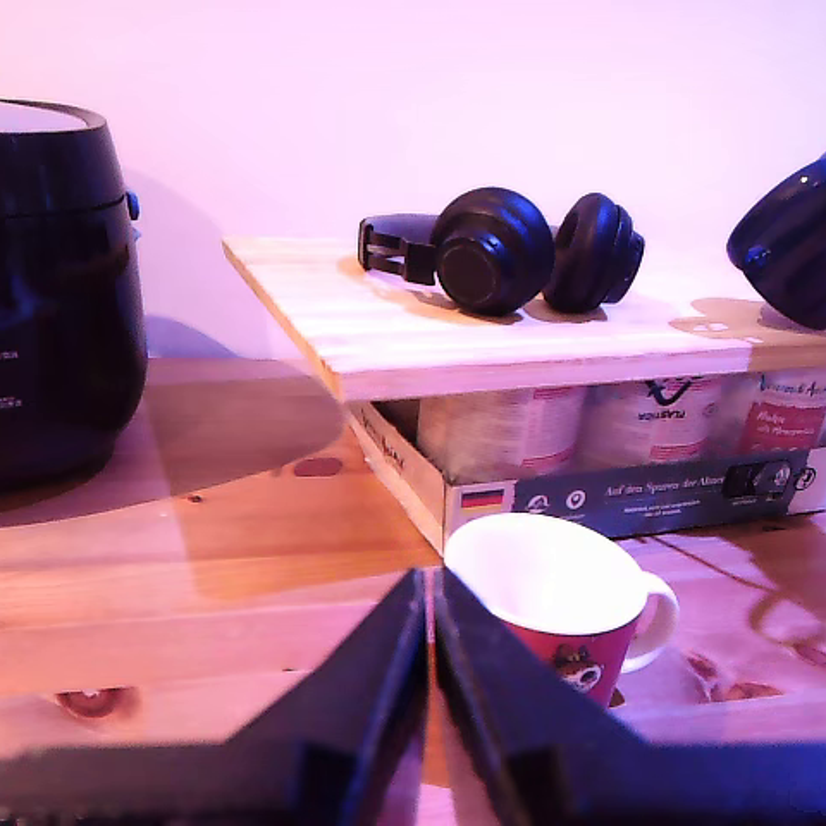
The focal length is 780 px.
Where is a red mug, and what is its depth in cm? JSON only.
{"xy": [556, 580], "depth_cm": 32.7}
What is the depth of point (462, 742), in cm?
10.0
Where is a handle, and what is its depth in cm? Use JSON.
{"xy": [649, 644], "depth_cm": 36.2}
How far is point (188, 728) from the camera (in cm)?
33.9
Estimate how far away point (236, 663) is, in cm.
37.8
